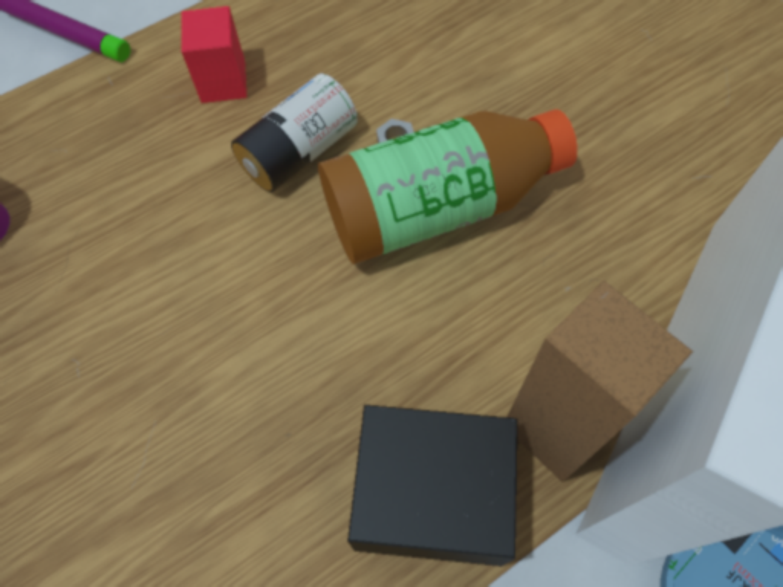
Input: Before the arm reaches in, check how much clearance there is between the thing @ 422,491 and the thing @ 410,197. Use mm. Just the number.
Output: 75
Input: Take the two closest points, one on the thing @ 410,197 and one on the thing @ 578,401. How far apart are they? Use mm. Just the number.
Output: 81
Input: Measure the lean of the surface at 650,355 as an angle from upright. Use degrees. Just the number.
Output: 90
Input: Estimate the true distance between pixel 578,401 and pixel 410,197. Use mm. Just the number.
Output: 126
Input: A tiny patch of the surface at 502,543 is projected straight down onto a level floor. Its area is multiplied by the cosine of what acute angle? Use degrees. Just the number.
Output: 0
